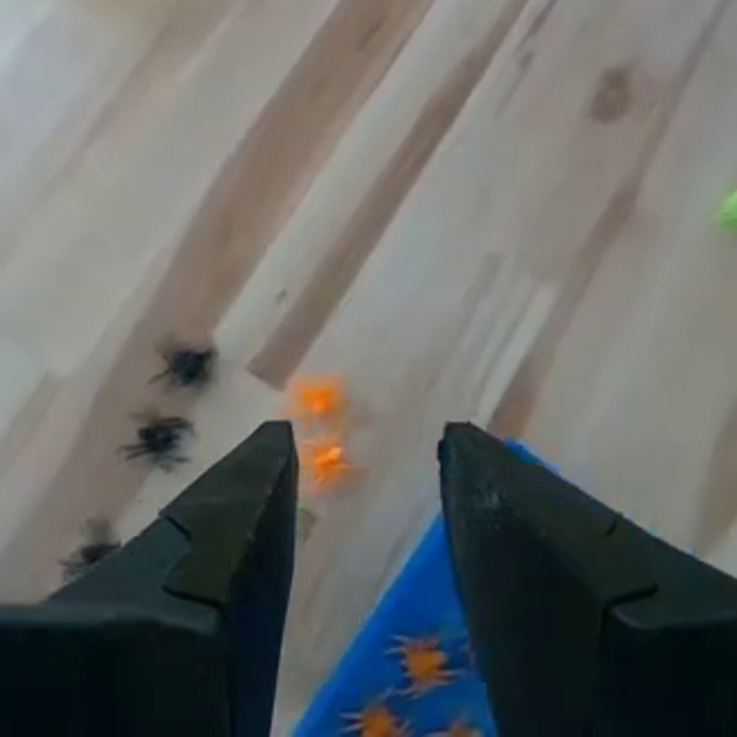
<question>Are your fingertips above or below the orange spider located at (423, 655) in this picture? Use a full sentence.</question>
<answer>In the picture, the fingertips are above the orange spider located at (423, 655).</answer>
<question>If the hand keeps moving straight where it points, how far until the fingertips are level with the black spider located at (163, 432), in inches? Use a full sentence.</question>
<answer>For the fingertips to be even with the black spider located at (163, 432), the arm must advance 8.2 inches.</answer>
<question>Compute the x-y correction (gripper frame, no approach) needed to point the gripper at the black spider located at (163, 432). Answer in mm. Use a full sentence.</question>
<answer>Aligning the claw with the black spider located at (163, 432) in the gripper's own frame takes 78 millimeters left and 105 millimeters down.</answer>
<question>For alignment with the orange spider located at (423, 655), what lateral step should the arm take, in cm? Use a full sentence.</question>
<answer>The horizontal offset in the image from the tool tip to the orange spider located at (423, 655) is 3.8 centimeters right.</answer>
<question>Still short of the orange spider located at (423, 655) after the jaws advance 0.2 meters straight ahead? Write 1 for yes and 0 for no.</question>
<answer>0</answer>
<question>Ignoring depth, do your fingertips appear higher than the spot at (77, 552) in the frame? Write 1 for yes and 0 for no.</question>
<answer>1.</answer>
